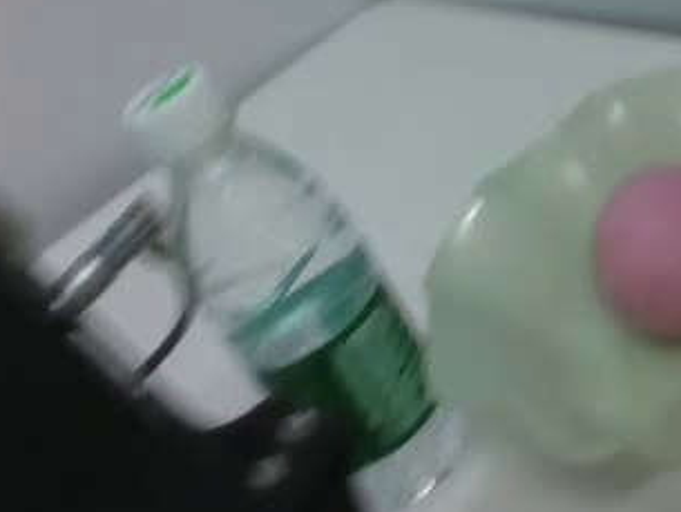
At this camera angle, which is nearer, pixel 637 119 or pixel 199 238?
pixel 199 238

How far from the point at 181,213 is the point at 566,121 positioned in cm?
18.0

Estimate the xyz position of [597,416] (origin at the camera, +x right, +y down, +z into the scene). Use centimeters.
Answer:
(9.2, 5.8, 48.3)

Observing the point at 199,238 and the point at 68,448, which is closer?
the point at 68,448

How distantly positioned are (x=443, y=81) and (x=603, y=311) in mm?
307

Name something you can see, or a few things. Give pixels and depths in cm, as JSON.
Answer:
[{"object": "pink peach", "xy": [677, 251], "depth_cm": 46.4}, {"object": "pale green fruit plate", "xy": [530, 323], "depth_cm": 52.1}]

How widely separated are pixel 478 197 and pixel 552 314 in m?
0.056

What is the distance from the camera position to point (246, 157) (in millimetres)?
457

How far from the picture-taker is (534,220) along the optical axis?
1.784 ft

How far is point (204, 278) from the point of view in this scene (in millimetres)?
467

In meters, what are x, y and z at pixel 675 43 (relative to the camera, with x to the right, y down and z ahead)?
(0.173, -0.110, 0.685)

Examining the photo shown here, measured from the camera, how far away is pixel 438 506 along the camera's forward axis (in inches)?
19.83

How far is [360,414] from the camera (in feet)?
1.580

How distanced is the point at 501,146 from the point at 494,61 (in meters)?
0.102

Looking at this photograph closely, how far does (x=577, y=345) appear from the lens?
51.6 centimetres

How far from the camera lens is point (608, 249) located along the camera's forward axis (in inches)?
19.01

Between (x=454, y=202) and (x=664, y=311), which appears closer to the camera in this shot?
(x=664, y=311)

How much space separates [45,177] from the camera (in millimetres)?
914
